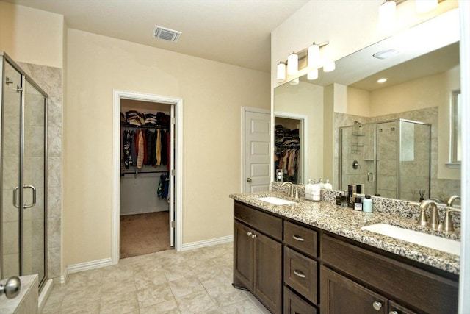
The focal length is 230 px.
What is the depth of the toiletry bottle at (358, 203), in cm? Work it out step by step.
Edge pixels: (358, 194), (357, 210)
Physical span ≈ 11.2 cm
Apparent span = √((358 - 357)² + (210 - 194)²) = 16 px
Distance from the camera = focal length × physical span / apparent span = 230 × 11.2 / 16 = 161.0 cm
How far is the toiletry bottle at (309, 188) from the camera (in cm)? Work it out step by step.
Edge pixels: (308, 179), (308, 200)
Physical span ≈ 18.3 cm
Apparent span = 200 - 179 = 21 px
Distance from the camera = focal length × physical span / apparent span = 230 × 18.3 / 21 = 200.4 cm
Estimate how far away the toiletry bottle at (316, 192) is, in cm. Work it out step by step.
Edge pixels: (316, 180), (315, 201)
Physical span ≈ 18.1 cm
Apparent span = √((316 - 315)² + (201 - 180)²) = 21 px
Distance from the camera = focal length × physical span / apparent span = 230 × 18.1 / 21 = 198.2 cm
